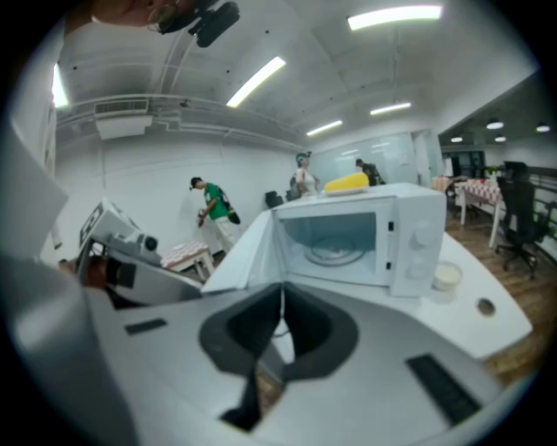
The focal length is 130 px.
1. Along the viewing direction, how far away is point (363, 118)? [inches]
The camera is 141.3 in from point (363, 118).
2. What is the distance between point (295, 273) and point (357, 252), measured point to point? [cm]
The distance is about 23.4 cm.
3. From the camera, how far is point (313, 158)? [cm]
539.8 cm from the camera.
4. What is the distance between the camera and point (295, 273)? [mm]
Roughly 448 mm from the viewpoint.
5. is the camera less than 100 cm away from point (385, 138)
No.
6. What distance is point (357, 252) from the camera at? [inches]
The camera is 16.7 in from point (357, 252).
